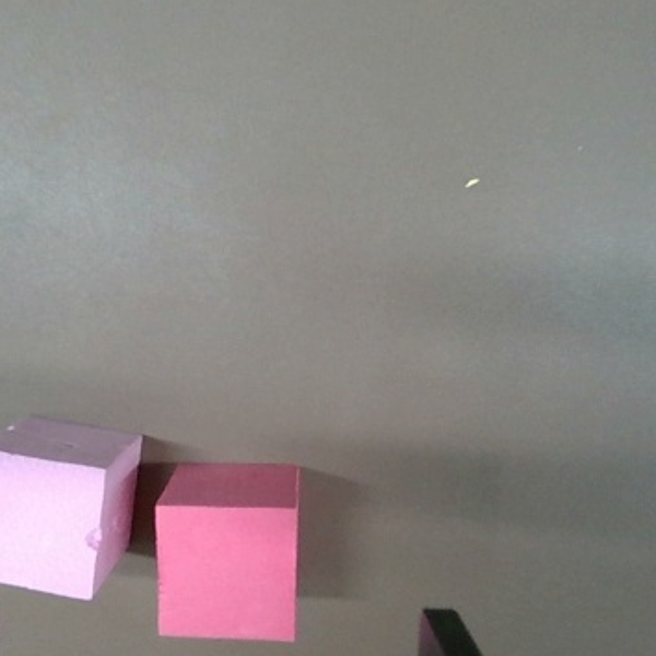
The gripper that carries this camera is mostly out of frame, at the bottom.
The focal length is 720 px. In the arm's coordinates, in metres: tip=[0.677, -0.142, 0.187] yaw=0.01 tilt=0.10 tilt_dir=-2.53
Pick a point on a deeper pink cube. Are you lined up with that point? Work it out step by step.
Deeper pink cube: at (225, 516)
Where the gripper would land: (264, 445)
Offset right in the picture: about -0.012 m
Offset up in the picture: about -0.016 m
Picture right, in the arm's axes = (cos(yaw), sin(yaw)) = (cos(0.01), sin(0.01)) = (1.000, 0.010)
Picture up, in the arm's axes = (-sin(yaw), cos(yaw)) = (-0.010, 1.000)
Move = offset right * picture right + offset up * picture up = -0.012 * (1.000, 0.010) + (-0.016) * (-0.010, 1.000) = (-0.012, -0.016) m
Target = tip + move = (0.677, -0.142) + (-0.012, -0.016) = (0.665, -0.158) m
Length of the move = sqrt((-0.012)^2 + (-0.016)^2) = 0.02000 m
Lined up (within 0.02 m)? 0.02000 >= 0.02, so no
